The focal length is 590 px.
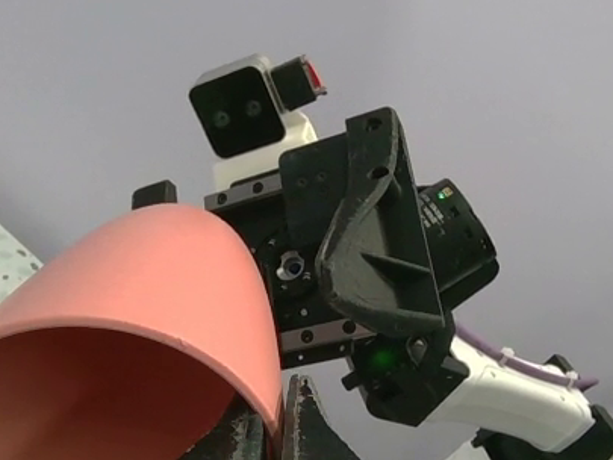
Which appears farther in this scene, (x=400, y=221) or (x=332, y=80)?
(x=332, y=80)

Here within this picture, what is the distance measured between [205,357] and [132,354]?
0.264ft

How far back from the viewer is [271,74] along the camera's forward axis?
0.304 meters

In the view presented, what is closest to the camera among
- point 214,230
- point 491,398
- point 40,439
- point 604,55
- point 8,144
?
point 40,439

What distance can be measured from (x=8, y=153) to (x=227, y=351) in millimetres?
866

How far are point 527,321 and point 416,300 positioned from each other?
1.999 feet

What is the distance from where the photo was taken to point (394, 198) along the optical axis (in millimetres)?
253

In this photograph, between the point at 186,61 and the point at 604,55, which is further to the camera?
the point at 186,61

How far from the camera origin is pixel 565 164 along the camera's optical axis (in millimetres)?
731

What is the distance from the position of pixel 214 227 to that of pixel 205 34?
2.171 ft

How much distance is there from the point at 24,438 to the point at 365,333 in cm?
14.9

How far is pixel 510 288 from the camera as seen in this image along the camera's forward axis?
76.9cm

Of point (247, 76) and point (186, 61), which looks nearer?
point (247, 76)

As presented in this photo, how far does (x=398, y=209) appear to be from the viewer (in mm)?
253

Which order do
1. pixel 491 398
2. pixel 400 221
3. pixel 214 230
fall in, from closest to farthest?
pixel 214 230 < pixel 400 221 < pixel 491 398

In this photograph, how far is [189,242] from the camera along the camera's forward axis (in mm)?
154

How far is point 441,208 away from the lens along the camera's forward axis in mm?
332

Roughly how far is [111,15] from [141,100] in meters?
0.111

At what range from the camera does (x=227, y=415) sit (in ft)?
0.363

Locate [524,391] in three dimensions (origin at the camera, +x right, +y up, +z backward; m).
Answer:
(0.169, -0.124, -0.443)

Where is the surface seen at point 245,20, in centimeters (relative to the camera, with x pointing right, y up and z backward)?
(-7.6, 26.2, -77.0)

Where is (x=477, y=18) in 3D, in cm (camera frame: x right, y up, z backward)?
(20.2, 24.8, -71.7)

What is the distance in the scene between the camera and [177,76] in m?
0.801
